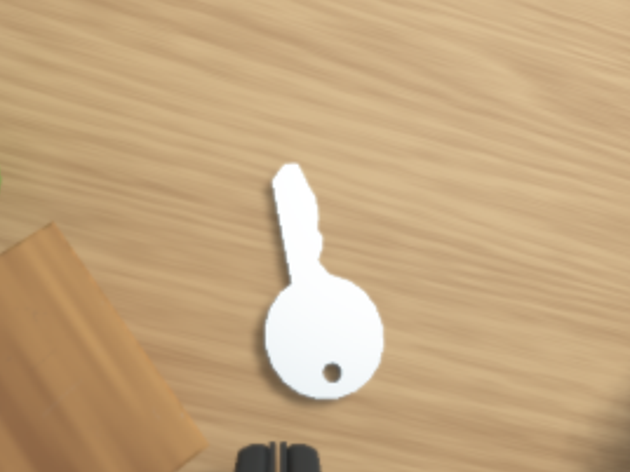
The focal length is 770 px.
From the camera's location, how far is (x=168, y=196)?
152mm

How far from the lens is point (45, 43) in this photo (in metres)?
0.153

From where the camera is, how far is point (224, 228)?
0.154 meters

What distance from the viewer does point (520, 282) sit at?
168 mm

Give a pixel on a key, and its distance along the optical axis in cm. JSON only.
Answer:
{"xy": [316, 308], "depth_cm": 15.2}

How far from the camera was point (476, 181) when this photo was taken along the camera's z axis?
0.171 meters

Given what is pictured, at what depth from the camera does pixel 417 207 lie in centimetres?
16.6

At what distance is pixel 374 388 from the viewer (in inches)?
6.07
